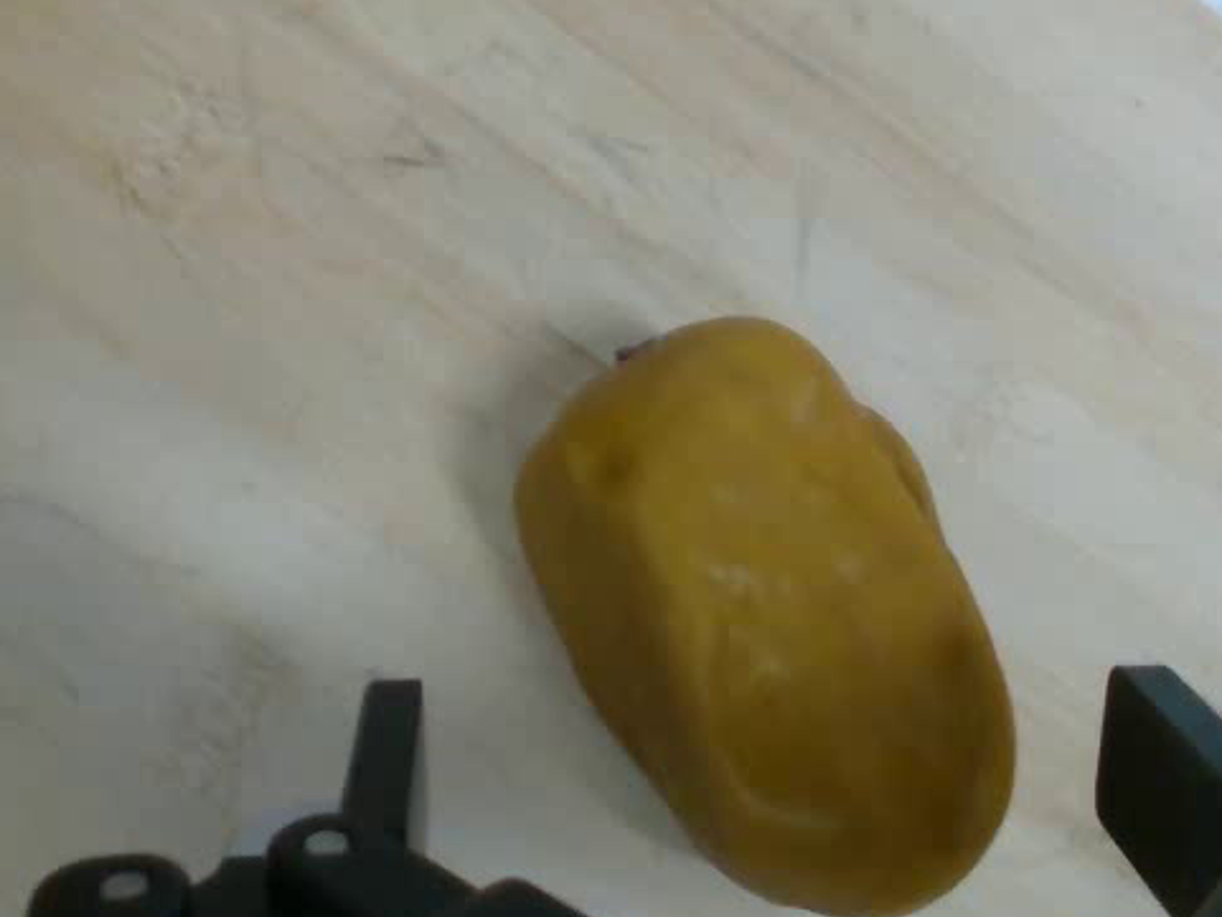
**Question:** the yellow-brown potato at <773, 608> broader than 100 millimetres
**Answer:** No.

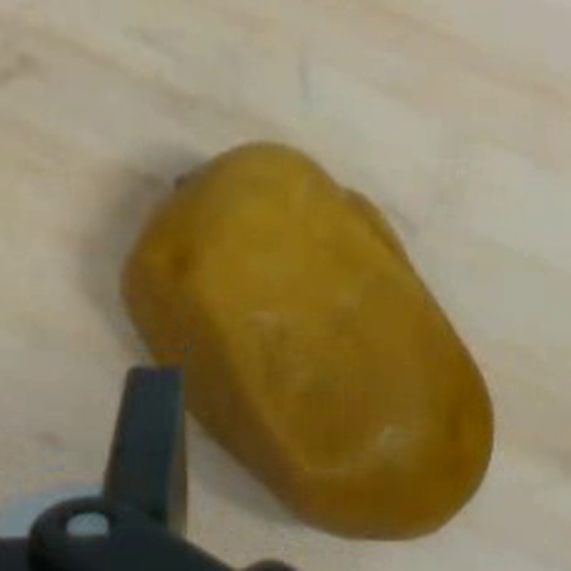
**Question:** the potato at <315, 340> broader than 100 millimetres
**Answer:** No.

